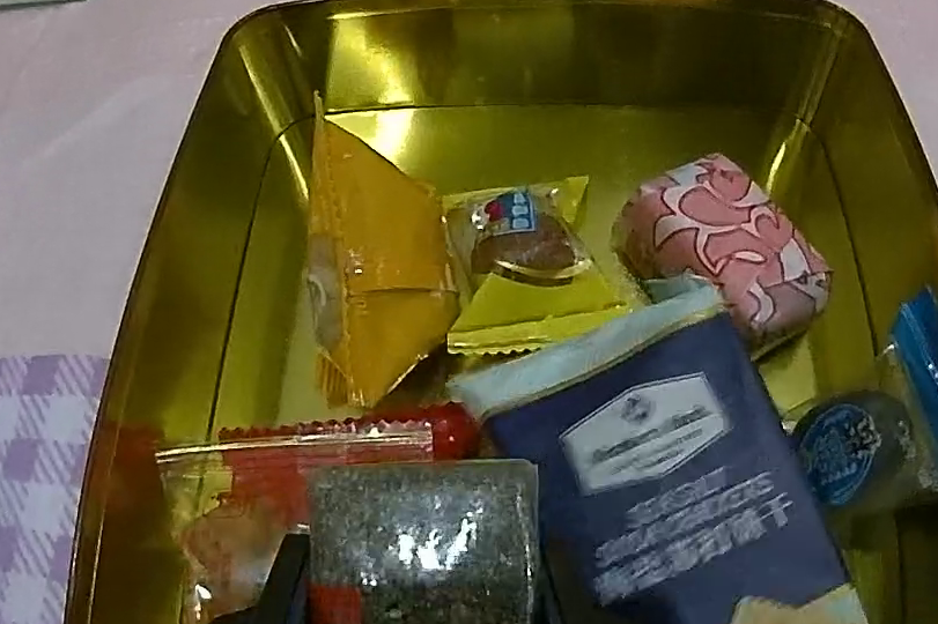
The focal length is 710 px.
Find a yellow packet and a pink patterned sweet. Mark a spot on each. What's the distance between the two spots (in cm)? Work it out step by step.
Yellow packet: at (378, 270), depth ≈ 15.2 cm
Pink patterned sweet: at (725, 253), depth ≈ 15.2 cm
Offset across the image ≈ 8.0 cm
Depth offset = 15.2 − 15.2 = 0.0 cm
Distance = √(offset across the image² + depth offset²) = √(8.0² + 0.0²) = 8.0 cm
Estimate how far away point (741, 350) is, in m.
0.132
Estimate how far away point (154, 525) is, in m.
0.146
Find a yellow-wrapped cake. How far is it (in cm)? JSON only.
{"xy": [529, 270], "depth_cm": 16.3}
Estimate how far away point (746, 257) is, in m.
0.151
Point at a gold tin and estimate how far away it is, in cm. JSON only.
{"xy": [176, 282], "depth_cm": 16.0}
